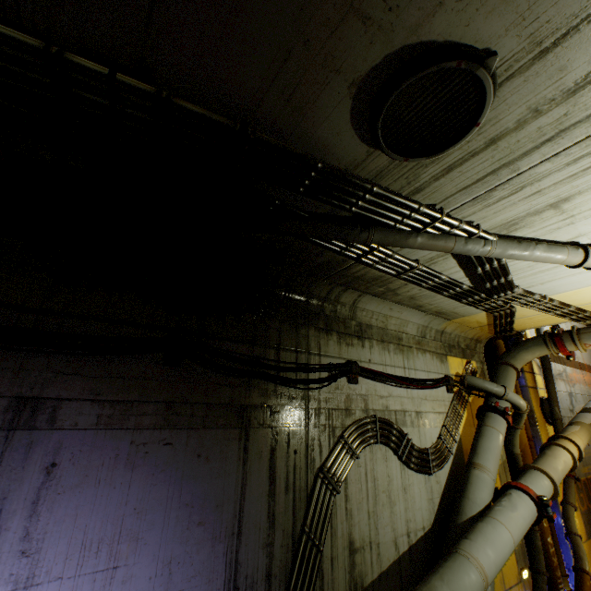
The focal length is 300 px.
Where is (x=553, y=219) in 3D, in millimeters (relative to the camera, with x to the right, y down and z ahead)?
(2895, -855, 3314)

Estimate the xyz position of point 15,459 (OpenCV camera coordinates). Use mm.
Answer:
(-2503, 1464, 2639)

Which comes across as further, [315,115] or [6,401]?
[6,401]

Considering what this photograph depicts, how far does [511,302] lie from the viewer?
5.29m

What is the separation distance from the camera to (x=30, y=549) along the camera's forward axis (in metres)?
2.53

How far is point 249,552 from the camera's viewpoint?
3.46m

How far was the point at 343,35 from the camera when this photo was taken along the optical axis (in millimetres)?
1749

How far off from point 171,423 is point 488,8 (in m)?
4.33

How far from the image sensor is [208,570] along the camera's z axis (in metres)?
3.19

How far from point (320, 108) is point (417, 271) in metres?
2.91

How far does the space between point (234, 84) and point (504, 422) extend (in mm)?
7584

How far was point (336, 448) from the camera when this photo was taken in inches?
176

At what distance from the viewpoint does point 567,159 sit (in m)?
2.55

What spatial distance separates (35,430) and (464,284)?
5.75 meters

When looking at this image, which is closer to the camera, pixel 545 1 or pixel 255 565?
pixel 545 1

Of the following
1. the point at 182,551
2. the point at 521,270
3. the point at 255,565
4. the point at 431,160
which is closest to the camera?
the point at 431,160

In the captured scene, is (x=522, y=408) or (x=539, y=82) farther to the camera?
(x=522, y=408)

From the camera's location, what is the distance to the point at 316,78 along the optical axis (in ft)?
6.49

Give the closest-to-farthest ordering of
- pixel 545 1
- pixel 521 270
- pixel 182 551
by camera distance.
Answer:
pixel 545 1, pixel 182 551, pixel 521 270

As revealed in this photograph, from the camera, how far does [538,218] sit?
3.30 metres

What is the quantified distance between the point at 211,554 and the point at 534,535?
7.38 meters

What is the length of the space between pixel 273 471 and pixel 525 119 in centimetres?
450

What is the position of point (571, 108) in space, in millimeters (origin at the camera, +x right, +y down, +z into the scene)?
(1990, -1350, 2133)
